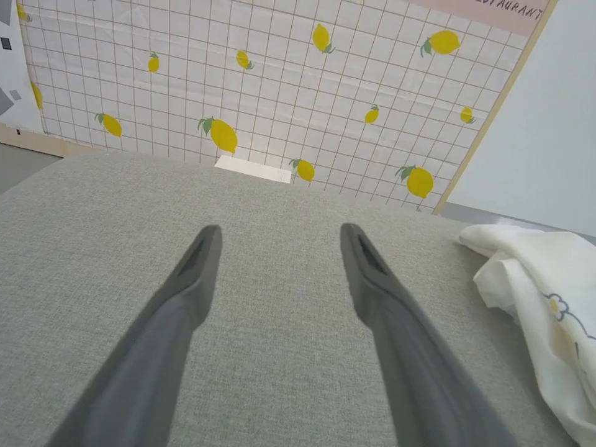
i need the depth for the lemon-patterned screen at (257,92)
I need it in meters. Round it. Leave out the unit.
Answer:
0.79
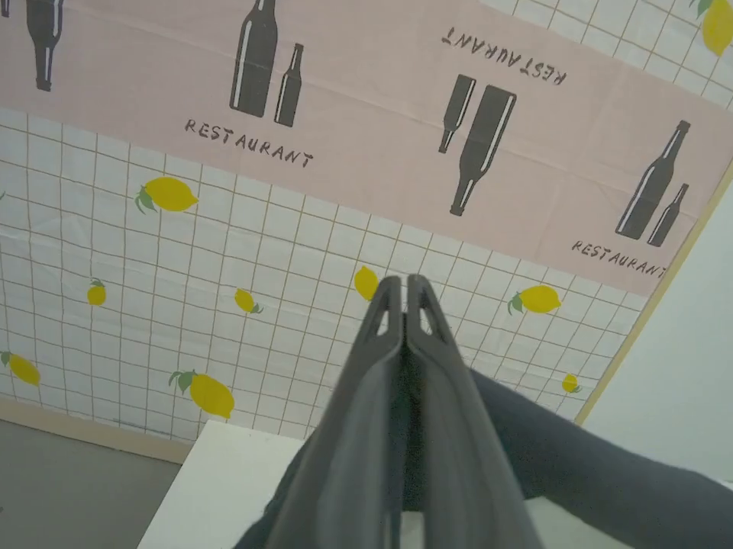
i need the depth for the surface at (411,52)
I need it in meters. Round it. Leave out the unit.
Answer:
0.47
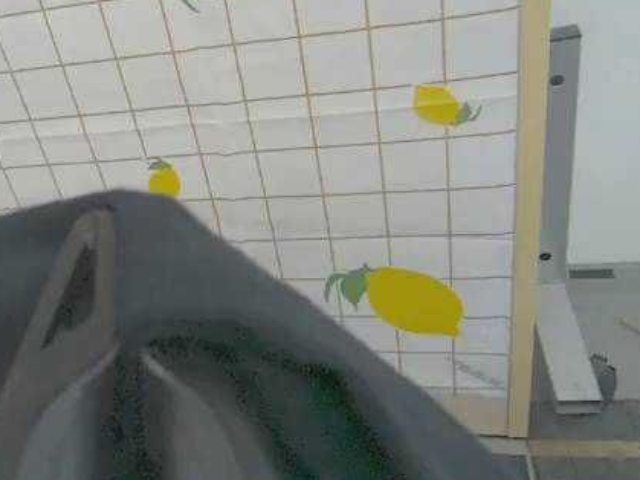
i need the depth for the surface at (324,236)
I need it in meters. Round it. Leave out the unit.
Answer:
0.69
